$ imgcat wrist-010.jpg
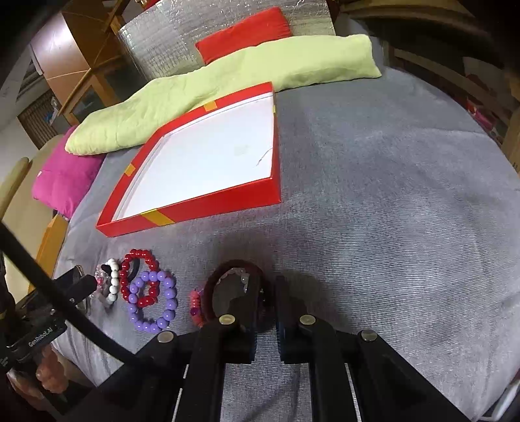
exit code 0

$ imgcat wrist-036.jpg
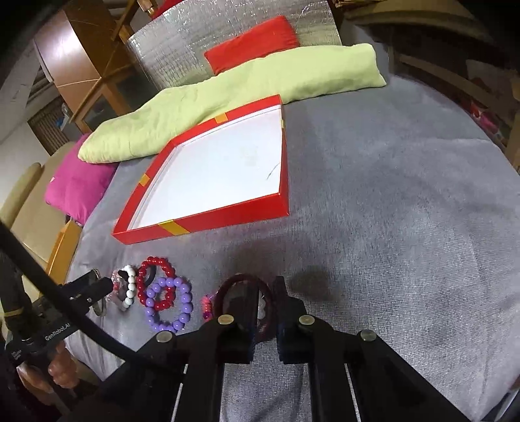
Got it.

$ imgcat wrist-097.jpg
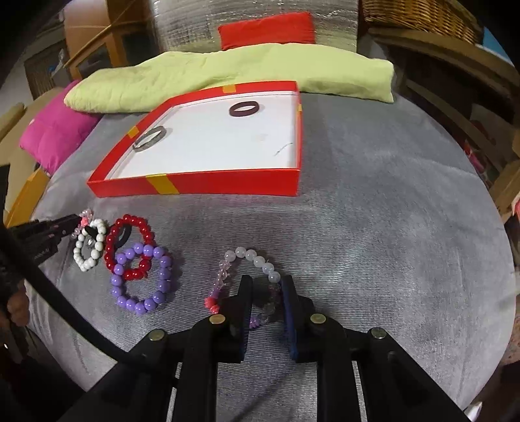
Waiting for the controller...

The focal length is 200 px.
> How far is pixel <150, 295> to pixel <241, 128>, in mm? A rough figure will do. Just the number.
222
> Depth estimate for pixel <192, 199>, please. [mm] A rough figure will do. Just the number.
178
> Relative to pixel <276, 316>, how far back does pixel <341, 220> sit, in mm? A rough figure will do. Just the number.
34
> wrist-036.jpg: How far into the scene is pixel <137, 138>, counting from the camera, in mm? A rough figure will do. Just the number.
411
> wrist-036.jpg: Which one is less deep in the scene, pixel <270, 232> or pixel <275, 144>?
pixel <270, 232>
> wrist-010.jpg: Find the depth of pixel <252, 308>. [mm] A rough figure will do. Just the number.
87
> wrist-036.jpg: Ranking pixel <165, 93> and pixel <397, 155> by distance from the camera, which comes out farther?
pixel <165, 93>
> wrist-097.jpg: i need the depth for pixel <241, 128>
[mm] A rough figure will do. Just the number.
240
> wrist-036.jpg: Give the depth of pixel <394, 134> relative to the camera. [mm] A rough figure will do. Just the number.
200
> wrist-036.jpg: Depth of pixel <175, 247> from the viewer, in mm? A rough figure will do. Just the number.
214
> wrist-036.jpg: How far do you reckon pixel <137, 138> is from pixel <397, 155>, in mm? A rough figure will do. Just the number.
563
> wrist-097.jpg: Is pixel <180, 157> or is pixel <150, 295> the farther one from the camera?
pixel <180, 157>
